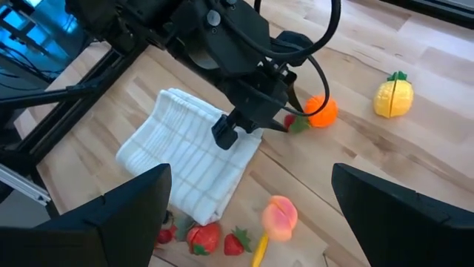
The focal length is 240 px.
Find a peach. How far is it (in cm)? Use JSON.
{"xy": [280, 212], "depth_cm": 33.3}
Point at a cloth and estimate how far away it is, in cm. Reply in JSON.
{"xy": [172, 140], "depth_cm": 45.0}
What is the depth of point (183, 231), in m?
0.372
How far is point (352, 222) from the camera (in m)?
0.094
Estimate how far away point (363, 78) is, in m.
0.405
